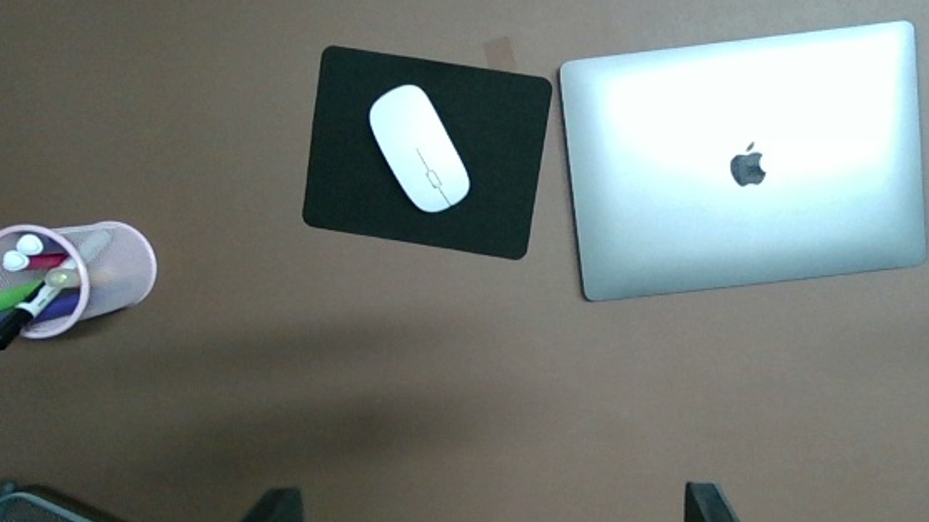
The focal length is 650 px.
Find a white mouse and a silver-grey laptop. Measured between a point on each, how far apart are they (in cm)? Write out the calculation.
White mouse: at (417, 147), depth ≈ 54.9 cm
Silver-grey laptop: at (746, 160), depth ≈ 55.8 cm
Offset in the image plane ≈ 28.2 cm
Depth offset = 55.8 − 54.9 = 0.9 cm
Distance = √(offset in the image plane² + depth offset²) = √(28.2² + 0.9²) = 28.2 cm
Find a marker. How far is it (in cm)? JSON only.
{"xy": [17, 261], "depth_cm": 47.1}
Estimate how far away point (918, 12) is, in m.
0.545
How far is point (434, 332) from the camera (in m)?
0.590
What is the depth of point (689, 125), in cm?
55.6
